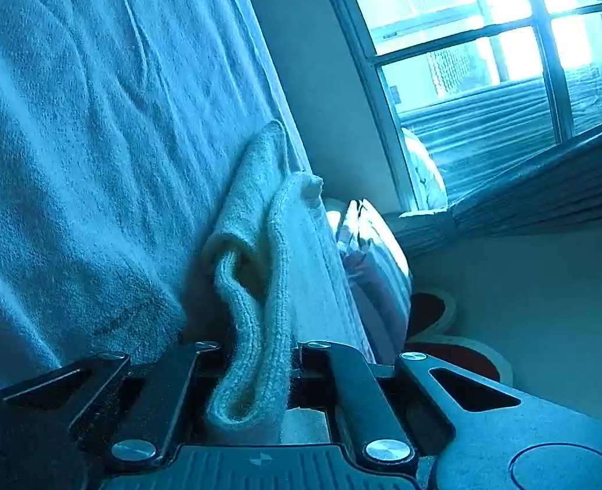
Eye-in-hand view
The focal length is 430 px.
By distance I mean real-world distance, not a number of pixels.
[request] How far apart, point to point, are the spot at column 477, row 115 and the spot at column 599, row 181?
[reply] 0.70 m
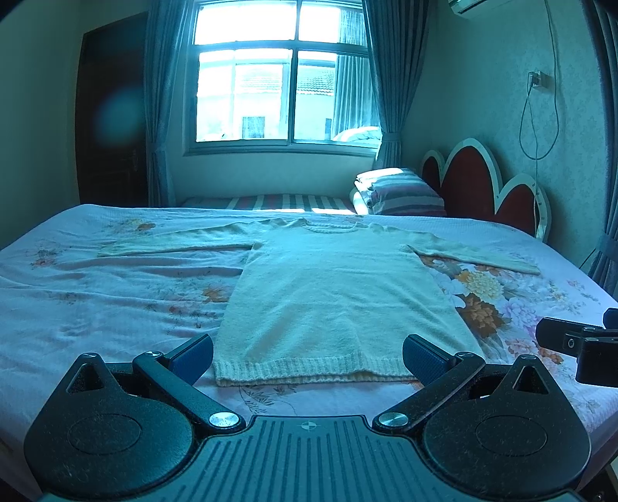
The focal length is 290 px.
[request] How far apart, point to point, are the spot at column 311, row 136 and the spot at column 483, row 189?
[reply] 1.42 m
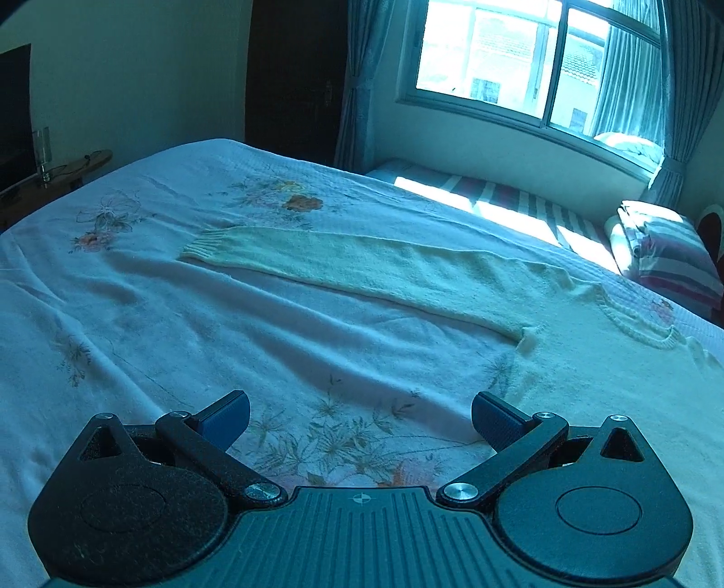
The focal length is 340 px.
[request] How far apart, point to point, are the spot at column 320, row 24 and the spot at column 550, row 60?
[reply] 1.39 m
